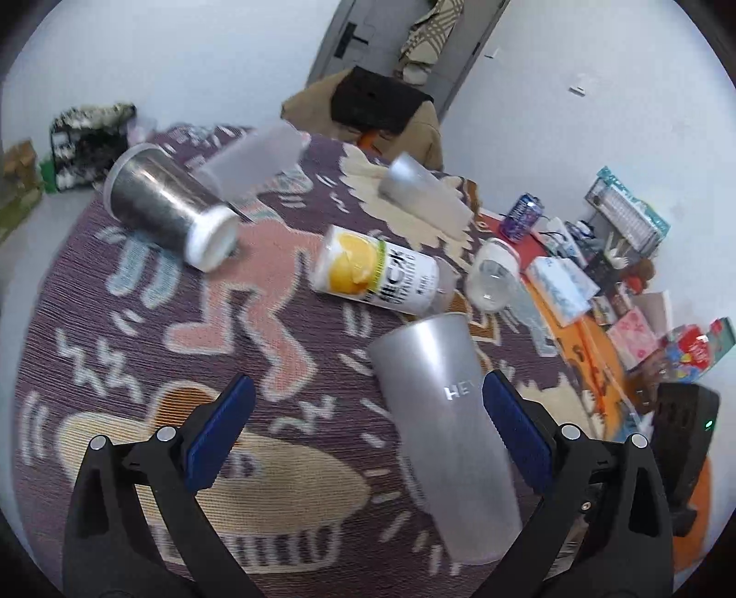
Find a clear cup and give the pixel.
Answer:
[492, 281]

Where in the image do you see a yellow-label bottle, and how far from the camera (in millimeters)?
[377, 272], 243 millimeters

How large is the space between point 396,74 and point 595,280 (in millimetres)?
1456

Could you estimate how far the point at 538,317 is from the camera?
40.8cm

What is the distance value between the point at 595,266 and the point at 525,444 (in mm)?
794

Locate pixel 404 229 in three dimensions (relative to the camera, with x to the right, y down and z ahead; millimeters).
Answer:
(55, -97, 413)

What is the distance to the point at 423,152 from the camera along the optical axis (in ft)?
2.664

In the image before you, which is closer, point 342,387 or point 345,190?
point 342,387

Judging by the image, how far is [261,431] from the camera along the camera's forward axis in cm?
17.0

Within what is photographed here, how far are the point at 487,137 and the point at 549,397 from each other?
1.425 m

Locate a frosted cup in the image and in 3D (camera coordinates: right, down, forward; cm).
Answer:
[253, 161], at (-14.8, -17.3, 31.7)

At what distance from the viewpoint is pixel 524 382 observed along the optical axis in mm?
299

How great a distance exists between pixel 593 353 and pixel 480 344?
1.198 ft

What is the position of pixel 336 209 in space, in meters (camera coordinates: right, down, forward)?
(-0.044, -0.120, 0.381)

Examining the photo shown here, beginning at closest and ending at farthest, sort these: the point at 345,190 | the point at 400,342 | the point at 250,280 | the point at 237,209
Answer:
the point at 400,342 → the point at 250,280 → the point at 237,209 → the point at 345,190

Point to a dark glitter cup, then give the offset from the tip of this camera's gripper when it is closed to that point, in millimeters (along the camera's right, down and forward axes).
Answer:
[166, 207], offset (-171, -109, 57)

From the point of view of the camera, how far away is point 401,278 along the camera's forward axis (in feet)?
0.819

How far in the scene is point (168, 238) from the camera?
197 mm

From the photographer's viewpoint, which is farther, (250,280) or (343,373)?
(250,280)

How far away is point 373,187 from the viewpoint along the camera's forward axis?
46.5cm

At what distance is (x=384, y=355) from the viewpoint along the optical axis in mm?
199

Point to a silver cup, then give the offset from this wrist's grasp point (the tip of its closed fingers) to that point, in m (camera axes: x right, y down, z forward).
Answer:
(423, 193), offset (0.090, -0.196, 0.295)
